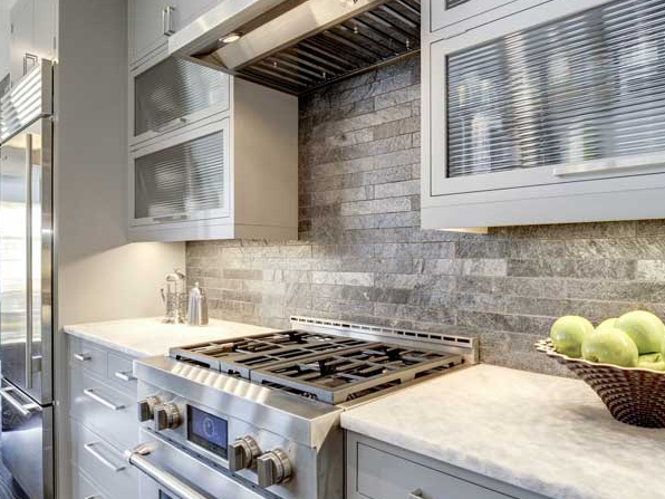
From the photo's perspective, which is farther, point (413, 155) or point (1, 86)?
point (1, 86)

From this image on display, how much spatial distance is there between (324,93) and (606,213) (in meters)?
1.27

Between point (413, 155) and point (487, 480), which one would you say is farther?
point (413, 155)

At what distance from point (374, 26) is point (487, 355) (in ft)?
3.49

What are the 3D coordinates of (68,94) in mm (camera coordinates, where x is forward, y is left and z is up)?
(2227, 1232, 721)

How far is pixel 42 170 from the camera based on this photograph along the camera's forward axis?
2.16 metres

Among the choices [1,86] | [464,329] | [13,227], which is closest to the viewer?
[464,329]

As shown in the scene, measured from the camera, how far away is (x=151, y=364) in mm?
1525

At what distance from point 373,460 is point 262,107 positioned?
1394 millimetres

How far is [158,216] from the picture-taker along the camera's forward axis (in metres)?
2.19

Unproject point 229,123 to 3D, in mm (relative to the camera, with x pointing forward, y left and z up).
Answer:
(1834, 391, 472)

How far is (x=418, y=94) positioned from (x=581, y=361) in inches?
40.7

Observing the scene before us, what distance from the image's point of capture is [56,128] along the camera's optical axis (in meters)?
2.19

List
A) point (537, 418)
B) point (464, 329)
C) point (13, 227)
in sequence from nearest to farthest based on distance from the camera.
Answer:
point (537, 418)
point (464, 329)
point (13, 227)

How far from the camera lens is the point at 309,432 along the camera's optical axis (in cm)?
102

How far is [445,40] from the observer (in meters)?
1.25

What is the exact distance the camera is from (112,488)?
1.87m

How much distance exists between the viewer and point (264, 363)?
1418 mm

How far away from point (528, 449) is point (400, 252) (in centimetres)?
94

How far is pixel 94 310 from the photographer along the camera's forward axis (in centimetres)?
230

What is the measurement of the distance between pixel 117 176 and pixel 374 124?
1360 mm

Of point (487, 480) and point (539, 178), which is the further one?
point (539, 178)

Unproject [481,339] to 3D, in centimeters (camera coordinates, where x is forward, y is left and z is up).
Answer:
(155, -46, -28)
